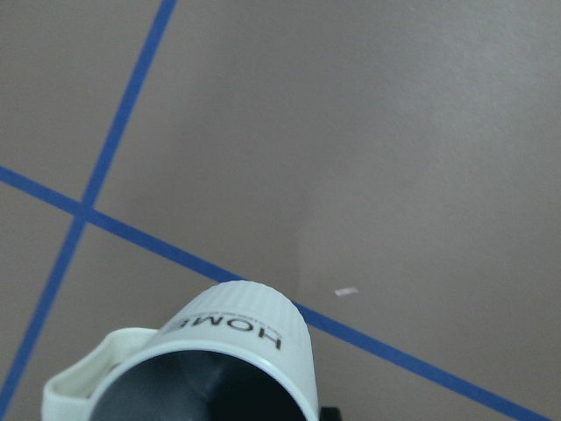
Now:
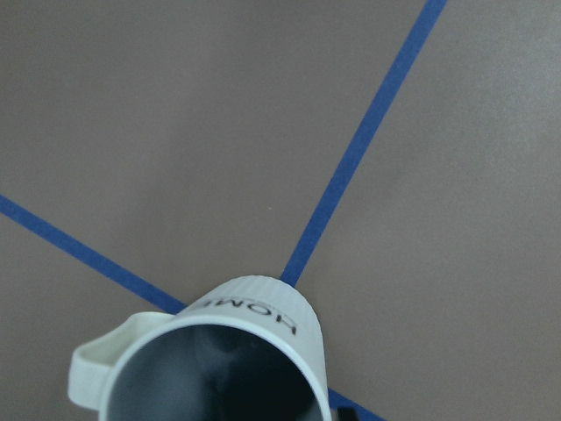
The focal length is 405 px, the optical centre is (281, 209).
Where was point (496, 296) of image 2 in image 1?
[268, 138]
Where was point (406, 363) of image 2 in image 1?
[202, 200]
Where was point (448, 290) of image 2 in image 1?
[230, 137]
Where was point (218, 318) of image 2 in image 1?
moved
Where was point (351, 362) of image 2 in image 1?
[159, 204]
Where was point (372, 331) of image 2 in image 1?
[173, 176]
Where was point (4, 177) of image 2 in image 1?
out of view
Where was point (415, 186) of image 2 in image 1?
[198, 56]
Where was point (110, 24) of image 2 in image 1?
out of view
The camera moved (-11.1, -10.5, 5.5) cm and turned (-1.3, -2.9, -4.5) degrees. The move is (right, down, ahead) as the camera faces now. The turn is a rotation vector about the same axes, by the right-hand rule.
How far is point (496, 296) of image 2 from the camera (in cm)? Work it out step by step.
Match in image 1: (268, 138)
Lens distortion: small
With the camera's turn undone = (268, 138) rotated by (1.3, 2.9, 4.5) degrees = (294, 128)
Shift in x = 294 - 496 = -202 px
Pixels from centre = 294 - 281 = 13 px
Depth = (focal length × move right - pixels from centre × move ahead) / shift = (405 × (-11.1) - 13 × 5.5) / (-202) = (-4495.5 - 71.5) / (-202) = -4567 / (-202) = 22.6 cm
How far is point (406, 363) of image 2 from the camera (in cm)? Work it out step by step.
Match in image 1: (202, 200)
Lens distortion: small
With the camera's turn undone = (202, 200) rotated by (1.3, 2.9, 4.5) degrees = (224, 186)
Shift in x = 224 - 406 = -182 px
Pixels from centre = 224 - 281 = -57 px
Depth = (focal length × move right - pixels from centre × move ahead) / shift = (405 × (-11.1) - (-57) × 5.5) / (-182) = (-4495.5 - (-313.5)) / (-182) = -4182 / (-182) = 23.0 cm
